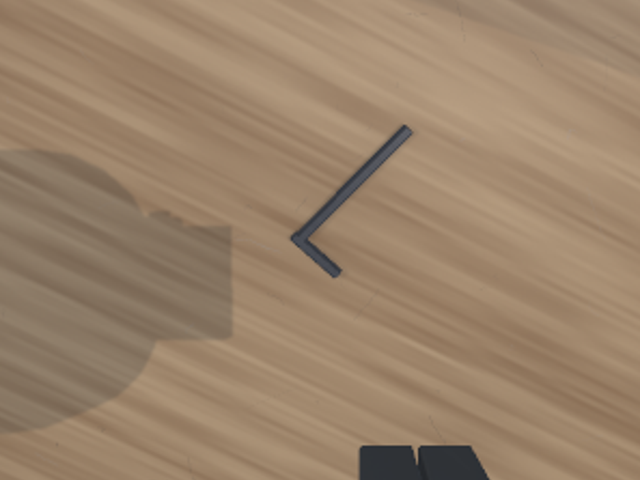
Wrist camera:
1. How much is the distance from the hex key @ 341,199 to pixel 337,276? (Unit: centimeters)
About 2.7 cm, straight-line.
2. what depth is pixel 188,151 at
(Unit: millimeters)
That's 303 mm.
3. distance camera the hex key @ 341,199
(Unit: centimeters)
About 30.7 cm.
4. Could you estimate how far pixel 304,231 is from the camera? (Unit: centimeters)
Approximately 31.0 cm.
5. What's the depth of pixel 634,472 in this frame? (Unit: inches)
Close to 13.8 in.
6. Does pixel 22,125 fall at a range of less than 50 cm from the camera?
yes
